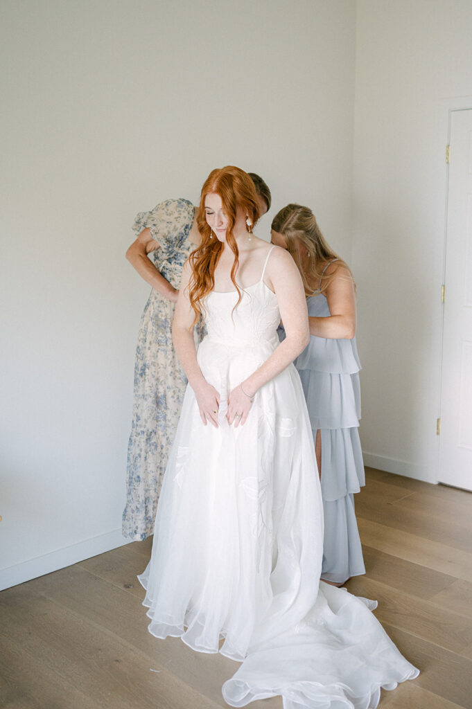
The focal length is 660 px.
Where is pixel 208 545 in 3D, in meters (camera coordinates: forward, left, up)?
(2.34, 0.10, -0.68)

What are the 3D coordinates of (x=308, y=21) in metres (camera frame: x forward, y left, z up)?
(3.83, -0.42, 1.94)

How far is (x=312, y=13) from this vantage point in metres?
3.85

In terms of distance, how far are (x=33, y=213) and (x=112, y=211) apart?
39 centimetres

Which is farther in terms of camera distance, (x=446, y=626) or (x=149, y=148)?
(x=149, y=148)

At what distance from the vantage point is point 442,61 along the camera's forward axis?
3.71 m

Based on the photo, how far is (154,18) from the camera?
119 inches

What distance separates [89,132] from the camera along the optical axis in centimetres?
286

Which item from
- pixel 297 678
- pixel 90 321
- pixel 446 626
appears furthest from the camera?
pixel 90 321

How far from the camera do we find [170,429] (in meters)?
2.96

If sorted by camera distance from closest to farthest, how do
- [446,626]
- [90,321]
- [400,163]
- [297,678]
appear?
[297,678] → [446,626] → [90,321] → [400,163]

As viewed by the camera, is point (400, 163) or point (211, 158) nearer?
point (211, 158)

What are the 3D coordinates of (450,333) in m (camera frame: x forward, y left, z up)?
(3.84, -1.25, 0.12)

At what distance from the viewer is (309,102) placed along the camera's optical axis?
391 cm

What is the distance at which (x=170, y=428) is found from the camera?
296cm

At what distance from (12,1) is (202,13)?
3.35ft

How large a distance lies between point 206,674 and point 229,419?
84cm

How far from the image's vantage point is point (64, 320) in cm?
288

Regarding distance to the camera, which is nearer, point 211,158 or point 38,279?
point 38,279

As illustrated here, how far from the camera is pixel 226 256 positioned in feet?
7.61

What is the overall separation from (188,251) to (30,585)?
1.59m

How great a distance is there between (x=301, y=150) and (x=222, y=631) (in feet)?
8.94

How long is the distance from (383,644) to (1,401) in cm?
172
